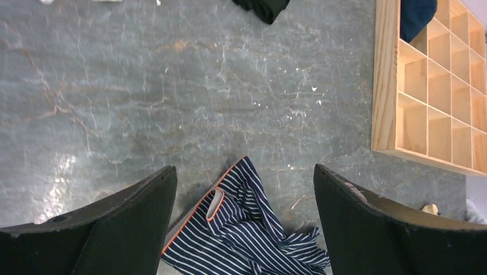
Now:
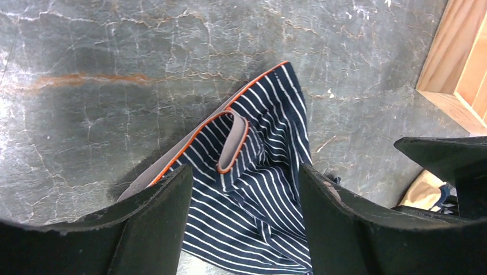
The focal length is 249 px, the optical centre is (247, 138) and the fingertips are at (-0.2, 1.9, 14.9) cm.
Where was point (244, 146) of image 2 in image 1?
[221, 206]
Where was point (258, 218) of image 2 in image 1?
[249, 259]
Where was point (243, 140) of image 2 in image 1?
[221, 203]
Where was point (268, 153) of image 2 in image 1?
[249, 212]
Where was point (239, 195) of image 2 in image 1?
[230, 241]
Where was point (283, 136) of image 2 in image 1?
[254, 199]
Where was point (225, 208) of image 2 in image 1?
[224, 252]
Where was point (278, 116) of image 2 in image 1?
[246, 187]
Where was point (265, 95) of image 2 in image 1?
[237, 176]
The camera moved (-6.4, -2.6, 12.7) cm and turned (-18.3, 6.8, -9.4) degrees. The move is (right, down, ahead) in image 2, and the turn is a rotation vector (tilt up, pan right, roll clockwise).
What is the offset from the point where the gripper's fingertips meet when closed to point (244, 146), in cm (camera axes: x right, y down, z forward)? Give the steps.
Same point in image 1: (221, 206)
Lens distortion: small
With the camera's turn undone = (221, 206) rotated by (18.3, -6.8, 9.4) degrees = (188, 118)
Parallax in x = 188 − 244 = -56 px
Pixels from centre = 188 − 247 = -59 px
Depth = (focal length × move right − pixels from centre × move ahead) / parallax = (249 × (-6.4) − (-59) × 12.7) / (-56) = (-1593.6 − (-749.3)) / (-56) = -844.3 / (-56) = 15.1 cm
Right of the camera = (x − centre x) × depth / focal length = (244 − 247) × 15.1 / 249 = -0.2 cm
Down from the camera = (y − centre y) × depth / focal length = (146 − 138) × 15.1 / 249 = 0.5 cm
From the fingertips = (right, down, depth) − fingertips = (-0.2, 0.5, 15.1) − (-0.2, 1.9, 14.9) = (0.0, -1.4, 0.2) cm
Between the fingers? maybe
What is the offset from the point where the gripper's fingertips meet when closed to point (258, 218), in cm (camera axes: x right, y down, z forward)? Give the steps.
Same point in image 1: (249, 259)
Lens distortion: small
With the camera's turn undone = (249, 259) rotated by (18.3, -6.8, 9.4) degrees = (208, 169)
Parallax in x = 208 − 258 = -50 px
Pixels from centre = 208 − 247 = -39 px
Depth = (focal length × move right − pixels from centre × move ahead) / parallax = (249 × (-6.4) − (-39) × 12.7) / (-50) = (-1593.6 − (-495.3)) / (-50) = -1098.3 / (-50) = 22.0 cm
Right of the camera = (x − centre x) × depth / focal length = (258 − 247) × 22.0 / 249 = 1.0 cm
Down from the camera = (y − centre y) × depth / focal length = (218 − 138) × 22.0 / 249 = 7.1 cm
From the fingertips = (right, down, depth) − fingertips = (1.0, 7.1, 22.0) − (-0.2, 1.9, 14.9) = (1.2, 5.2, 7.1) cm
Between the fingers? no
